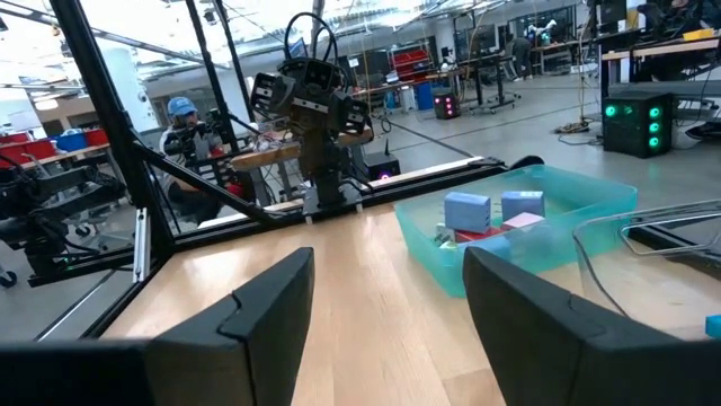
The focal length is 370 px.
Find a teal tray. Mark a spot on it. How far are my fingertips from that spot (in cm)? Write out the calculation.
Where the fingertips would meet: at (394, 262), depth ≈ 10.9 cm
Teal tray: at (581, 191), depth ≈ 49.8 cm
Ahead = object depth - fingertip depth = 49.8 - 10.9 = 38.9 cm
Right of the fingertips ≈ 29.5 cm
Down from the fingertips ≈ -3.1 cm
Distance = √(ahead² + right² + down²) = √(38.9² + 29.5² + (-3.1)²) = 48.9 cm
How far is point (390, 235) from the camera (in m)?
0.606
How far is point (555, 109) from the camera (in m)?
4.811
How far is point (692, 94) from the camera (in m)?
2.642
